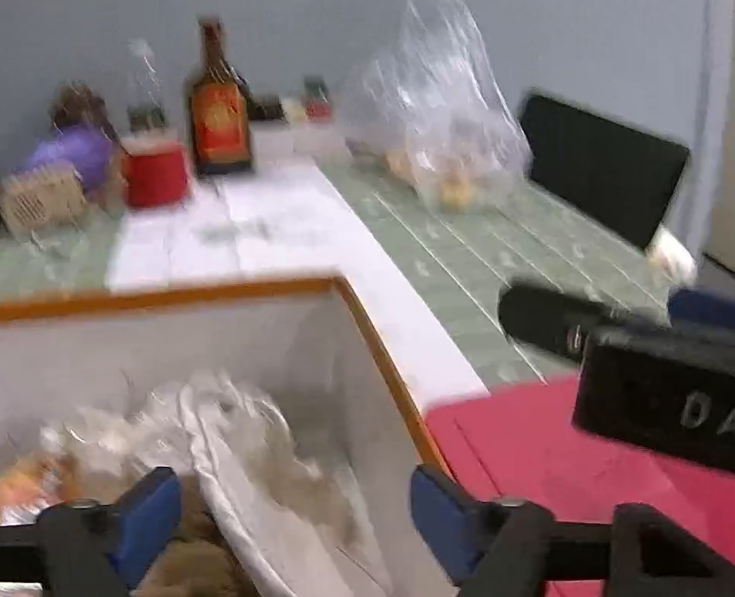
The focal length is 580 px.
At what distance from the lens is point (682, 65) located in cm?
121.5

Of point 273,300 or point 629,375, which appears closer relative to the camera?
point 629,375

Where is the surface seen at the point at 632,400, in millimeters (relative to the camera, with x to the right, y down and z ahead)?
(52, 19, 102)

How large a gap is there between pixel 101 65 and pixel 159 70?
104mm

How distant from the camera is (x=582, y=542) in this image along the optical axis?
90 millimetres

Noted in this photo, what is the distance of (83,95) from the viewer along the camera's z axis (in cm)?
80.8

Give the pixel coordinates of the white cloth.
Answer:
(285, 481)

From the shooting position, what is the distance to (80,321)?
28.1 cm

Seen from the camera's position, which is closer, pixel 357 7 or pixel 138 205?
pixel 138 205

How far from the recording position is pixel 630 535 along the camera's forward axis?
8.6 cm

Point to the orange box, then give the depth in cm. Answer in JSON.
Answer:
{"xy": [139, 303], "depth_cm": 28.7}

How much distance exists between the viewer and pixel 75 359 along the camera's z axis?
0.289 metres

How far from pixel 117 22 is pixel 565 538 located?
1008mm

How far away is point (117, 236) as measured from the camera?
25.61 inches

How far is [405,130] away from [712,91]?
1.111 metres

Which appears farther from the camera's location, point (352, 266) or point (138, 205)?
point (138, 205)

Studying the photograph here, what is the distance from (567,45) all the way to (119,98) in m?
0.905

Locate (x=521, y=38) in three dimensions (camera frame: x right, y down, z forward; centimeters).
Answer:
(32.8, -53.2, 107.1)

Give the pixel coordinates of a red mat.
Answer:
(524, 443)

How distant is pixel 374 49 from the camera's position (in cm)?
99.8
